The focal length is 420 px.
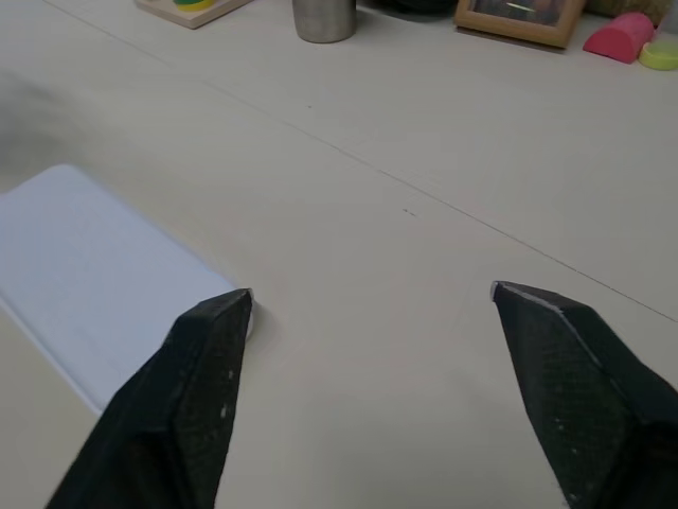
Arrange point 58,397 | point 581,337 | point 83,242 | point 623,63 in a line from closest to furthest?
point 581,337 → point 58,397 → point 83,242 → point 623,63

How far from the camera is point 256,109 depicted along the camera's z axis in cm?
38.7

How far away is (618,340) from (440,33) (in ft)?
1.65

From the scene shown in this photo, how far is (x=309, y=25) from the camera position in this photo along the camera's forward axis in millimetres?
459

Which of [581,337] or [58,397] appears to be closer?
[581,337]

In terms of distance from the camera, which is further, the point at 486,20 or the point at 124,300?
the point at 486,20

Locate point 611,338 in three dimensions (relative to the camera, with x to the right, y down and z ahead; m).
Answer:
(0.046, 0.014, 0.068)

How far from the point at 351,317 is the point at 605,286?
159 mm

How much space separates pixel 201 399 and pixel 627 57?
1.727 ft

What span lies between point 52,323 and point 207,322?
0.22m

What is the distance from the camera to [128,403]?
61 mm

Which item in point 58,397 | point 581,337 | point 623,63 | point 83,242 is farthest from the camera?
point 623,63

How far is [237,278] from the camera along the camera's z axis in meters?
0.26

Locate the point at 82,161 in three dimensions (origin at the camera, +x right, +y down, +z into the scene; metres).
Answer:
(-0.209, -0.078, 0.344)

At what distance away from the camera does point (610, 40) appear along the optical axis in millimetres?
417

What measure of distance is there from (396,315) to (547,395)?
162 millimetres

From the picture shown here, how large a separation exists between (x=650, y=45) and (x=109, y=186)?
529 millimetres

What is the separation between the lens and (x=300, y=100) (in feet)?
1.30

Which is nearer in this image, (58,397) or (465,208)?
(58,397)

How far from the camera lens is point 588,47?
436 millimetres

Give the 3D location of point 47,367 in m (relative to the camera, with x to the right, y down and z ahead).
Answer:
(-0.159, 0.062, 0.229)

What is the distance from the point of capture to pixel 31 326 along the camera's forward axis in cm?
24.5

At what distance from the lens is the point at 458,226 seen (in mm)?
291
